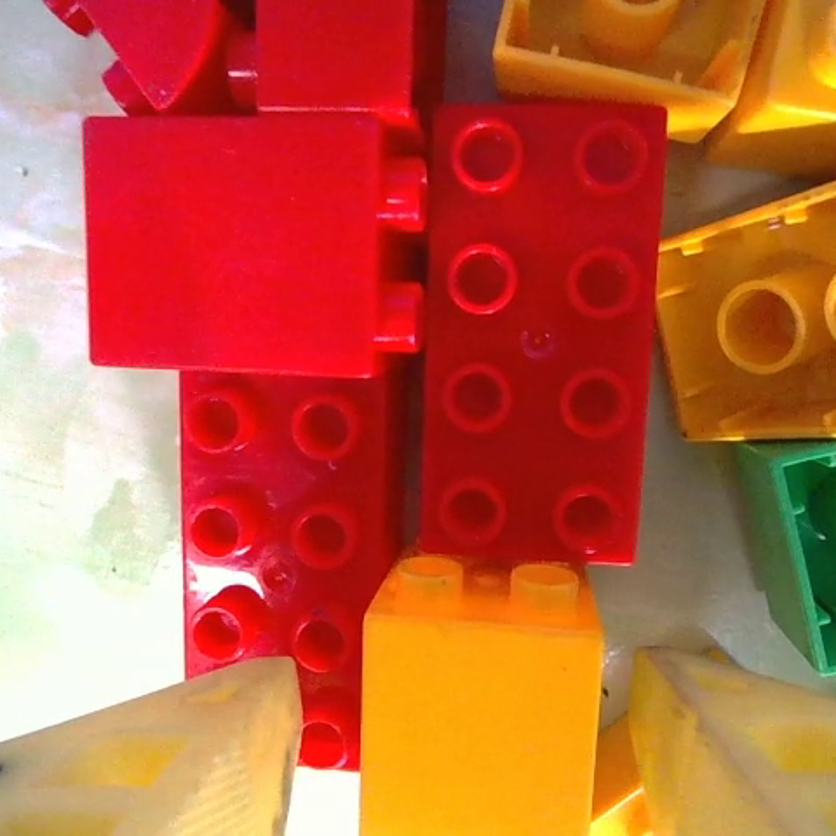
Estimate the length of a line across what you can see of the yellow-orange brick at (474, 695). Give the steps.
Physical size ≈ 3.1 cm
Endpoints: (363, 693), (600, 698)
Size in pixels = √((600 - 363)² + (698 - 693)²) = 237 px
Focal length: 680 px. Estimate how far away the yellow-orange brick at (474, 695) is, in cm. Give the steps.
Distance = focal length · physical size / size in pixels = 680 · 3.1 / 237 = 8.9 cm
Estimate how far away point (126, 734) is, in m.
0.071
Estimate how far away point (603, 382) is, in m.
0.093
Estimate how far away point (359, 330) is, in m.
0.084
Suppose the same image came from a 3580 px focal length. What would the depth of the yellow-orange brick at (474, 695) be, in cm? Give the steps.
Distance = focal length · physical size / size in pixels = 3580 · 3.1 / 237 = 46.8 cm
